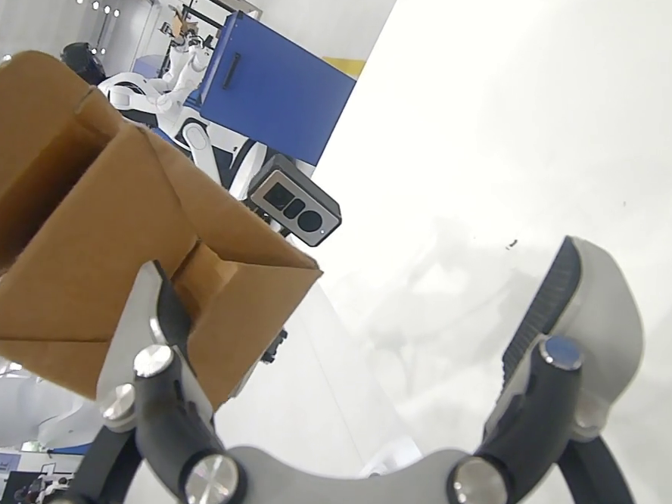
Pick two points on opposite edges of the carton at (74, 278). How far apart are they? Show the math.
Real size: about 8.4 cm
Edges: (13, 361), (173, 146)
Size in pixels = sqrt((173 - 13)^2 + (361 - 146)^2) = 268 px
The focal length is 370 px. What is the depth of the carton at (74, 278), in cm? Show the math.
Depth = focal length * real size / size in pixels = 370 * 8.4 / 268 = 11.6 cm
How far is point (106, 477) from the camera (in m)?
0.071
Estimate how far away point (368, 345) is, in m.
0.441
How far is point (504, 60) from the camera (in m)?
0.397
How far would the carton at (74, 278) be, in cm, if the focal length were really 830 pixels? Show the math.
Depth = focal length * real size / size in pixels = 830 * 8.4 / 268 = 26.0 cm
